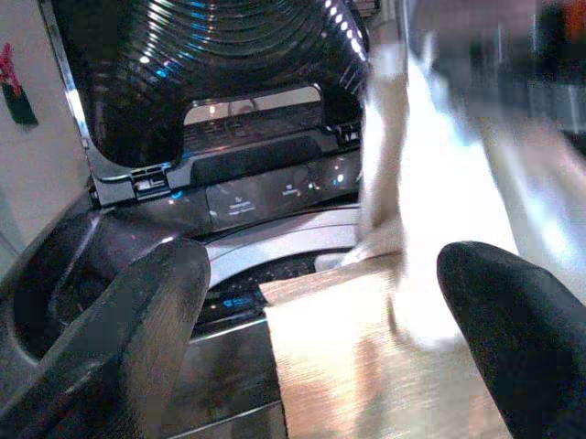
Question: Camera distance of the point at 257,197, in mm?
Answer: 603mm

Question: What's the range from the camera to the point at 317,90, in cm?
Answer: 57.0cm

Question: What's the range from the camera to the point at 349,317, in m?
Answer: 0.208m

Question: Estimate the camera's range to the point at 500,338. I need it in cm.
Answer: 7.5cm

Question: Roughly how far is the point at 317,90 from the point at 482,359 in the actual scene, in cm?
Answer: 54.0cm

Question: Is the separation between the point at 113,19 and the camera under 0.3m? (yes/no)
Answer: No

